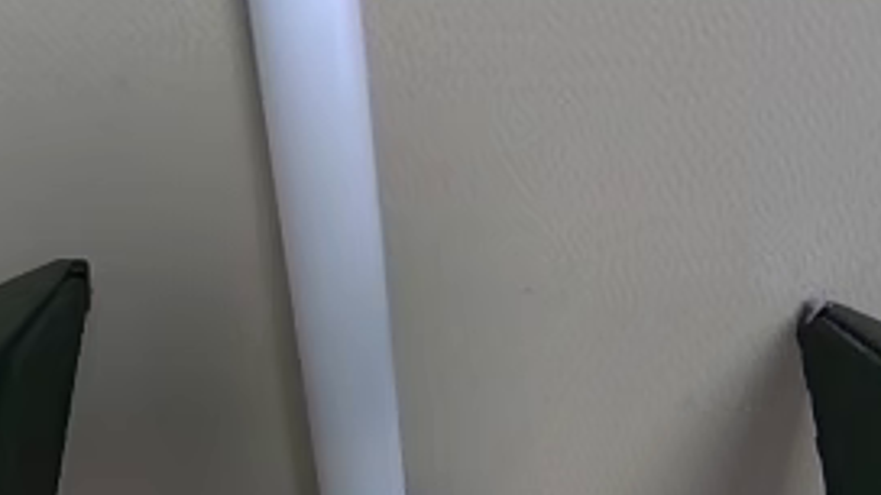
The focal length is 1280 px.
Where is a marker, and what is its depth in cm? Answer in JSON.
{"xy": [338, 237], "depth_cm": 12.7}
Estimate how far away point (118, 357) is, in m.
0.136
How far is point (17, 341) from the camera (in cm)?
10.4
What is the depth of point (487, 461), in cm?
13.9
